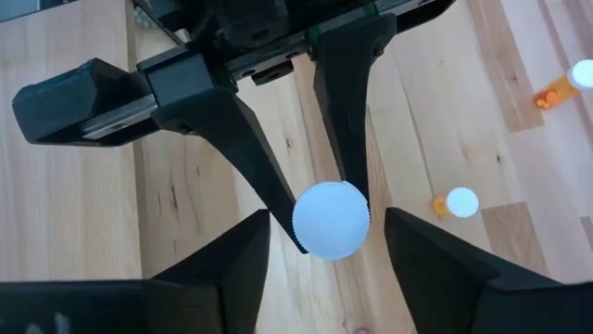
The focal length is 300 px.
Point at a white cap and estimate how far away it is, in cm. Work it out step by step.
Location: (330, 213)
Edge pixels: (331, 182), (331, 259)
Apparent size = 259 - 182 = 77 px
Actual size ≈ 2.6 cm
Depth = focal length * actual size / apparent size = 300 * 2.6 / 77 = 10.1 cm
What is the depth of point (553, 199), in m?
0.307
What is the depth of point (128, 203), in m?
0.221
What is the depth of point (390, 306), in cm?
31.5
